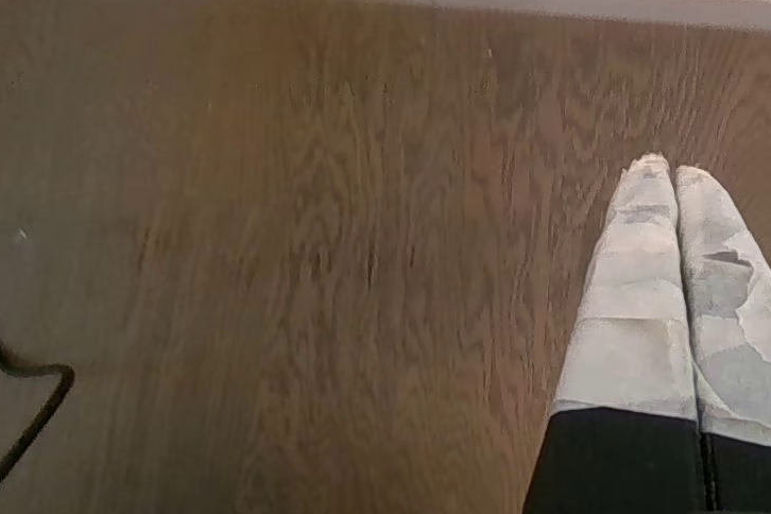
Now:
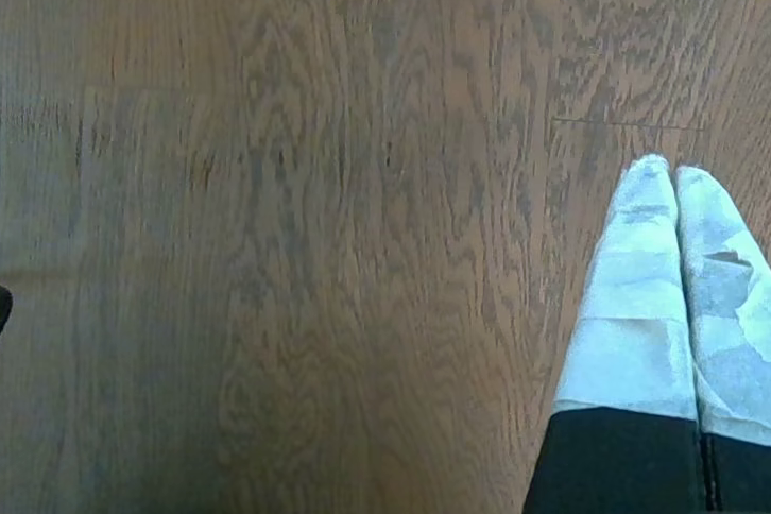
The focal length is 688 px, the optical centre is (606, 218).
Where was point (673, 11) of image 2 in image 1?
[657, 138]
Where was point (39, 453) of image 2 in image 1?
out of view
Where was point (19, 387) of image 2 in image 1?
[51, 473]
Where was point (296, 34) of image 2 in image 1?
[341, 157]
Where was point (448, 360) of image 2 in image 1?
[456, 445]
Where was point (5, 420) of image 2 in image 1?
[31, 507]
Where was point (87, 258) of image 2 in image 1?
[134, 350]
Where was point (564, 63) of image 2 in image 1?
[566, 180]
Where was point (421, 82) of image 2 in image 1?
[443, 196]
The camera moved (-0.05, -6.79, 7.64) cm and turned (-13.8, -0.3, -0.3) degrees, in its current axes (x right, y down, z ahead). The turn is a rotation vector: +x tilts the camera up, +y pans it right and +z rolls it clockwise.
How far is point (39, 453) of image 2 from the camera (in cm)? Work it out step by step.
In image 1: out of view, so can't triangulate
Depth: about 57.8 cm
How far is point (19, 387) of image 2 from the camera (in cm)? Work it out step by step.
In image 1: (51, 473)
Lens distortion: too large to triangulate
Depth: about 57.5 cm
